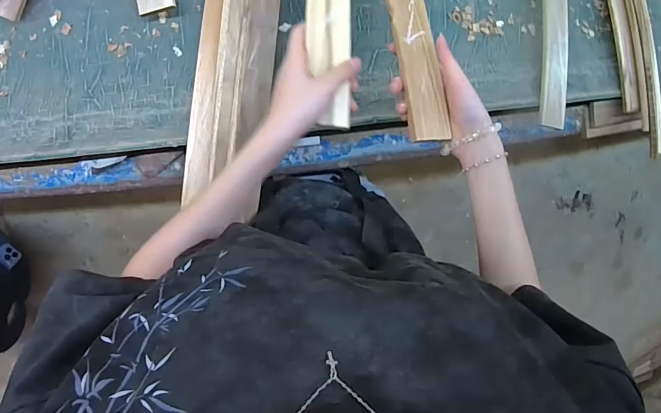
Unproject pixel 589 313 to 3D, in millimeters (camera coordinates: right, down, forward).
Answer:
(1189, 519, 1687)

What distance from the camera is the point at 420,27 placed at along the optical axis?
16.63 inches

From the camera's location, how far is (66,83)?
0.46 metres

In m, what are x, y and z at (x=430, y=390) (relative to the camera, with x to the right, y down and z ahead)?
(0.050, 0.087, 0.191)

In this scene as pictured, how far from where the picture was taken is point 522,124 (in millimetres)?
618

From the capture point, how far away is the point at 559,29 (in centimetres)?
52.5

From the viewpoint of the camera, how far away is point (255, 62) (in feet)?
1.47

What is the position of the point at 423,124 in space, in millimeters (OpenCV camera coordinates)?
(92, -76, 412)

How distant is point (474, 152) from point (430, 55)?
0.356ft

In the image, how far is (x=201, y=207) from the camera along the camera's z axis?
371 millimetres

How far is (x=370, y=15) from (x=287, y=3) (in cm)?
10.9

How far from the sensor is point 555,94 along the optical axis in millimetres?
528

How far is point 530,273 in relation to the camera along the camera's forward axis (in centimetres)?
38.9

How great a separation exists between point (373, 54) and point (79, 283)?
416mm

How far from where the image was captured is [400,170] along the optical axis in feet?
4.59
